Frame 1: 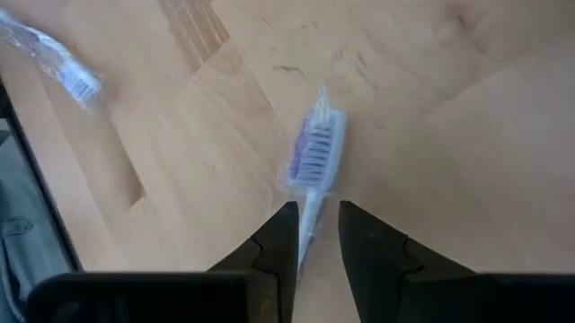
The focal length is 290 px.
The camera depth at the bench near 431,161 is 0.10 m.
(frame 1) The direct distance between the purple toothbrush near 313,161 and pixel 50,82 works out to 0.20 m.
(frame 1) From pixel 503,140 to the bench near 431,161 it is 0.02 m.
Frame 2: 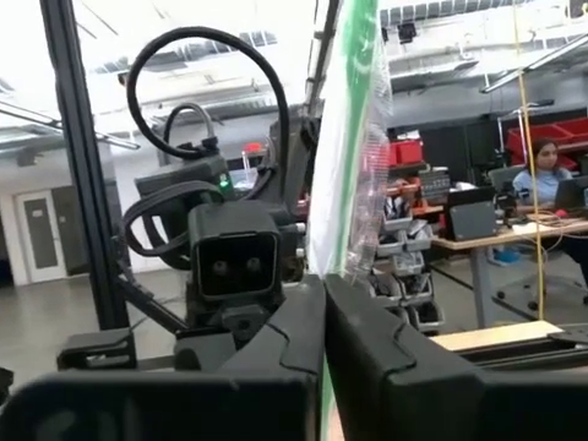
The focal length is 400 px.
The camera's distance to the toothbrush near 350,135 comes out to 0.11 m.
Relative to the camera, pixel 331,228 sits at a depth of 0.11 m.
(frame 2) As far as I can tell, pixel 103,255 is 0.57 m from the camera.
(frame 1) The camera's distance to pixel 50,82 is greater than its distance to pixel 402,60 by 0.10 m.
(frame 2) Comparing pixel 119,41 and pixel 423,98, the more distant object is pixel 423,98.
